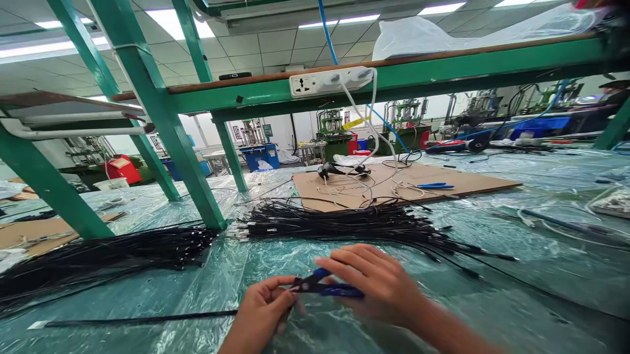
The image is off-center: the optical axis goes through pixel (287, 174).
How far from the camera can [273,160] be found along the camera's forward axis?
12.115ft

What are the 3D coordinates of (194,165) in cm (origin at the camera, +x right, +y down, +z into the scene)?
(-24.8, -3.1, 40.9)

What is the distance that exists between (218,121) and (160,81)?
0.32 metres

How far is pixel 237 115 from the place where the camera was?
24.78 inches

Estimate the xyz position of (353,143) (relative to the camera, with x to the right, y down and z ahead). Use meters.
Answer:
(1.586, -0.978, 3.680)

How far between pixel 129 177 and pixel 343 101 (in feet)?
24.66

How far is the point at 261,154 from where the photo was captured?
3796mm

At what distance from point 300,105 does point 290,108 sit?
4.3 centimetres

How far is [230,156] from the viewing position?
2.396ft

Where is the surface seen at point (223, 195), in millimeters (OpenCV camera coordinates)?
(-352, 153, 838)

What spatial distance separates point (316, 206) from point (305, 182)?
11.91 inches

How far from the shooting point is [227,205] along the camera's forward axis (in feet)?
2.27

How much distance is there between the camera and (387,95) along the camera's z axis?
1.499 ft

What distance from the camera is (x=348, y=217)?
18.25 inches

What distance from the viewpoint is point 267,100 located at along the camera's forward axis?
37.3 centimetres

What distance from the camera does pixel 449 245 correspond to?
1.127 feet
